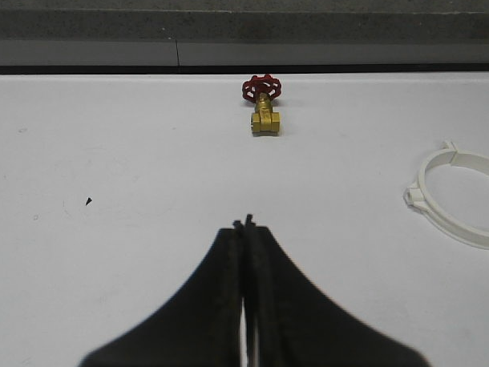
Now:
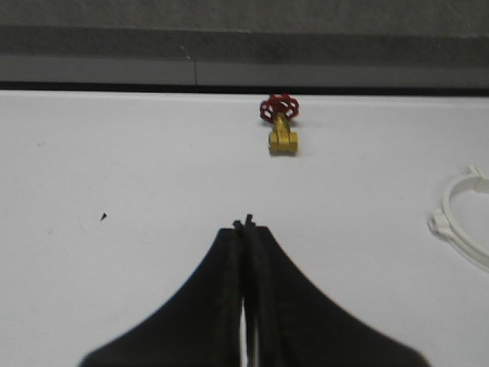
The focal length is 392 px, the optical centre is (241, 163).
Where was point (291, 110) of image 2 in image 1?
[273, 90]
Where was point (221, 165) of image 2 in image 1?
[205, 147]
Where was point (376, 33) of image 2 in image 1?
[357, 10]
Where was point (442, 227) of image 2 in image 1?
[417, 200]
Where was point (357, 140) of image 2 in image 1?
[339, 119]
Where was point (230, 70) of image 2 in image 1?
[212, 51]
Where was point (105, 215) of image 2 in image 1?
[90, 199]
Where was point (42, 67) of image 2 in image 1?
[22, 51]
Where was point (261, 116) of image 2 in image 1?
[244, 96]
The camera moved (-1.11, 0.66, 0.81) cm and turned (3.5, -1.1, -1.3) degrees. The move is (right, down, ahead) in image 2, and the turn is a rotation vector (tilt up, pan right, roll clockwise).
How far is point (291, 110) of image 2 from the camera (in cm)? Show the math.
Same point in image 1: (273, 90)
Lens distortion: small
Corrected for the turn = (273, 90) rotated by (-3.5, 1.1, 1.3) degrees = (282, 115)
Parallax in x = 282 - 291 = -9 px, too small to triangulate
Estimated depth ≈ 53.0 cm
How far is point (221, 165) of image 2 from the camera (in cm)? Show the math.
Same point in image 1: (205, 147)
Lens distortion: small
Corrected for the turn = (205, 147) rotated by (-3.5, 1.1, 1.3) degrees = (213, 170)
Parallax in x = 213 - 221 = -8 px, too small to triangulate
Estimated depth ≈ 47.3 cm
